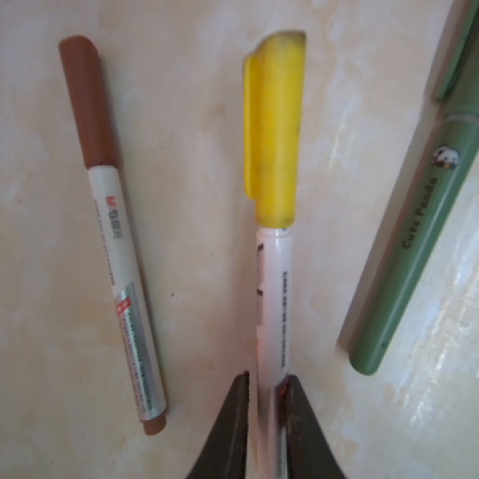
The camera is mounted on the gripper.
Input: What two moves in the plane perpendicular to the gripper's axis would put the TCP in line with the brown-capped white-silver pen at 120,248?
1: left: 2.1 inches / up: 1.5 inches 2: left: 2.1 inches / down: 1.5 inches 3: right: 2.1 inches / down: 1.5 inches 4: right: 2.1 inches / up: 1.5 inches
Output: 1: left: 2.1 inches / up: 1.5 inches
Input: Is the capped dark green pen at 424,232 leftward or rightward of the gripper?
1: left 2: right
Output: 2: right
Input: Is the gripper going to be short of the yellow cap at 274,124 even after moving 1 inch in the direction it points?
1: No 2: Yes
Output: 1: No
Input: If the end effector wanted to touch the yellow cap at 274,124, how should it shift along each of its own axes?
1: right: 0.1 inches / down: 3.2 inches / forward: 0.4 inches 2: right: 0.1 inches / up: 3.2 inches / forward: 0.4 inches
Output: 2: right: 0.1 inches / up: 3.2 inches / forward: 0.4 inches
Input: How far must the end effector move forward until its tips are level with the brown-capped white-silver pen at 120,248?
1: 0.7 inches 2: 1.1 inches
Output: 2: 1.1 inches
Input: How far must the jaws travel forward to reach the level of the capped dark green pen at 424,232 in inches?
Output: 0.5 inches
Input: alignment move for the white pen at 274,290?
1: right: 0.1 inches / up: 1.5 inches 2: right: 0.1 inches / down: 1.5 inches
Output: 1: right: 0.1 inches / up: 1.5 inches
